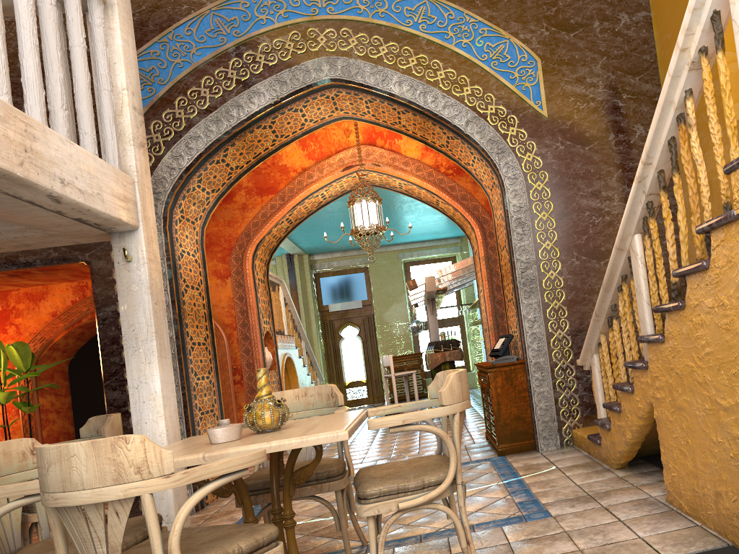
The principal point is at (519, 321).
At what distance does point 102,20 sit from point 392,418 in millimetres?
3639

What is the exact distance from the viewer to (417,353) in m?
17.0

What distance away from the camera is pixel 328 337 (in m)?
17.4

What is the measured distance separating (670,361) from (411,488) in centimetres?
181

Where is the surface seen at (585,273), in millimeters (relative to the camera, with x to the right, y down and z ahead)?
(774, -554, 7092)

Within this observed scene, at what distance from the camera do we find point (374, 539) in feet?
10.1

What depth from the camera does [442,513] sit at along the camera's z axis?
4.88 metres

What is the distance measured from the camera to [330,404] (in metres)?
4.35

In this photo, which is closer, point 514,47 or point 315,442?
point 315,442

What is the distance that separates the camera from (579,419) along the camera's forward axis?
7006 mm

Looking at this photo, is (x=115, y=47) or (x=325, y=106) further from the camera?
(x=325, y=106)

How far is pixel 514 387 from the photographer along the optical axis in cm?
699

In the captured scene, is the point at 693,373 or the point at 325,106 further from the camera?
the point at 325,106

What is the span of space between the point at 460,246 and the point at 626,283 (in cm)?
1344

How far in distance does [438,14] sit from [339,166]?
353 cm

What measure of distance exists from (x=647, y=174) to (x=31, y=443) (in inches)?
147

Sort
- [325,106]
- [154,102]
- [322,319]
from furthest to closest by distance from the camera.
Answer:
1. [322,319]
2. [325,106]
3. [154,102]

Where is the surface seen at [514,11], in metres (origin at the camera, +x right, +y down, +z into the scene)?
(-0.09, -3.58, 7.11)

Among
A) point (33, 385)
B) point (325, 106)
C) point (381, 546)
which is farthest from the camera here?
point (33, 385)

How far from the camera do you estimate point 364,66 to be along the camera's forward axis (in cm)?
671

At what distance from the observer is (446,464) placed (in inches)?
133

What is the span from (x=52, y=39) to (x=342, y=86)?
344 cm

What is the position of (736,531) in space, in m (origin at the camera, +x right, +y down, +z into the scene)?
(1.21, 1.14, 3.34)
